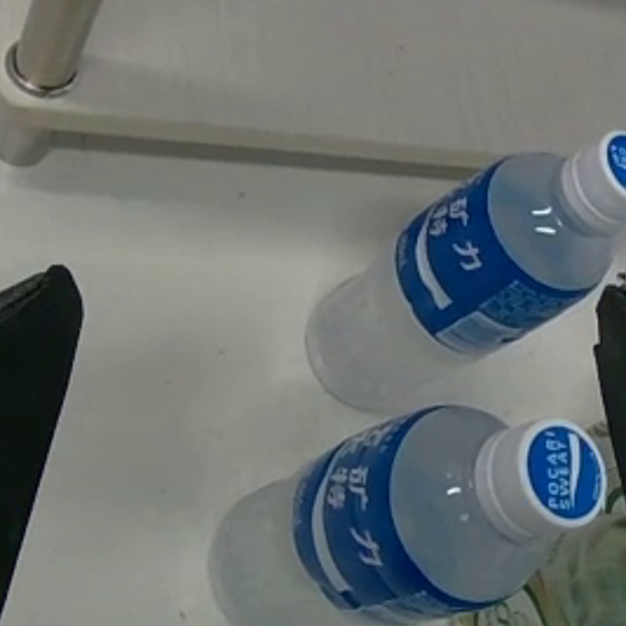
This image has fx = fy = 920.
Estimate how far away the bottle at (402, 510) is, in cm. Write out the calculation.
True size ≈ 5.9 cm
Edges: (378, 425), (433, 616)
Apparent size = √((433 − 378)² + (616 − 425)²) = 199 px
Distance from the camera = focal length × true size / apparent size = 920 × 5.9 / 199 = 27.3 cm
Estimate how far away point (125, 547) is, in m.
0.379
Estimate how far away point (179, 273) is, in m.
0.444
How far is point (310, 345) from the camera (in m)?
0.454
